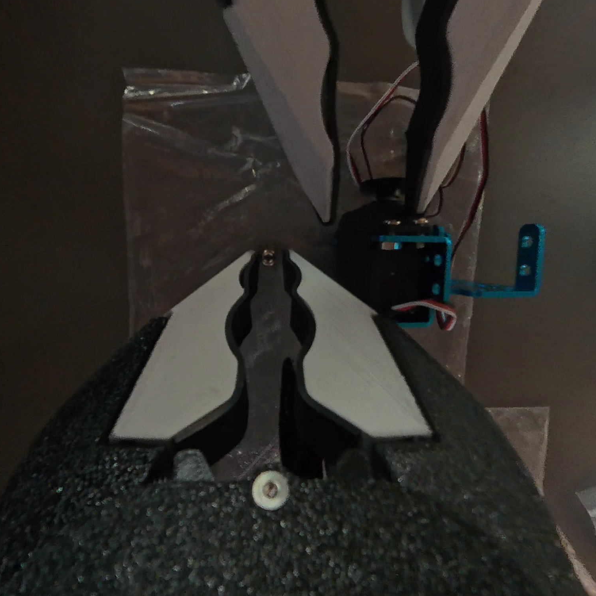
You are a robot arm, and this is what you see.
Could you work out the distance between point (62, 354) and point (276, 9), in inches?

Just about 6.4 inches.

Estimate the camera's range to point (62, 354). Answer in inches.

Roughly 5.8 inches from the viewpoint.

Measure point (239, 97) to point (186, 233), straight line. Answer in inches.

approx 2.7 inches

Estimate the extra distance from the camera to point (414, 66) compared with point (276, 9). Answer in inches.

By about 3.3 inches.

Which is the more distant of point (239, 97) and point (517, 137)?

Point (517, 137), I'd say.

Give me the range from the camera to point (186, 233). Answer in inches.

That's 5.8 inches.

